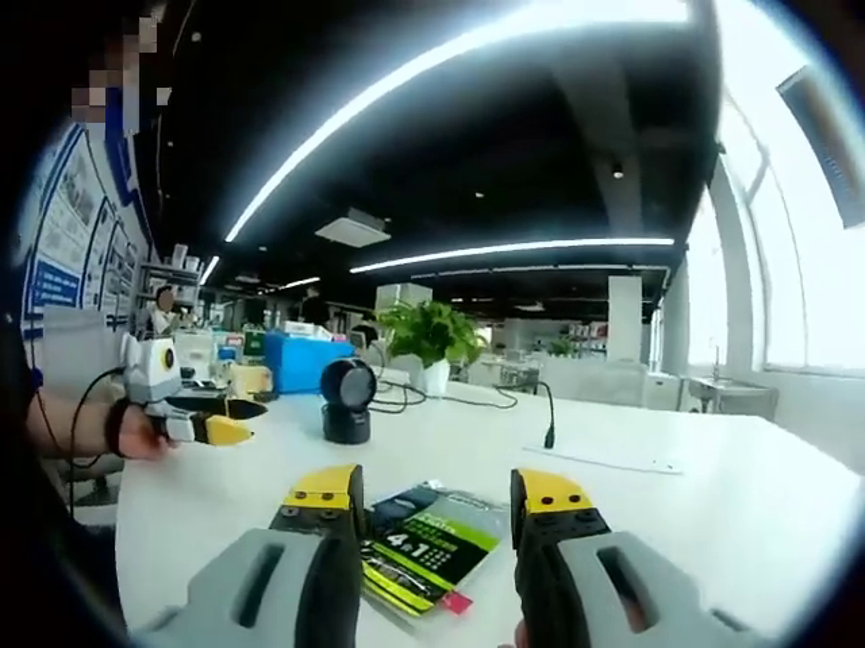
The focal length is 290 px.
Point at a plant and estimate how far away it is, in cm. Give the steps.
Location: (434, 331)
Endpoints: (392, 337), (476, 330)
Apparent span = √((476 − 392)² + (337 − 330)²) = 84 px
True span ≈ 26.7 cm
Depth = focal length × true span / apparent span = 290 × 26.7 / 84 = 92.2 cm
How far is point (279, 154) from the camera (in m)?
2.235
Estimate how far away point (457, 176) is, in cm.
276.2
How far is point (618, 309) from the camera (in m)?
4.716
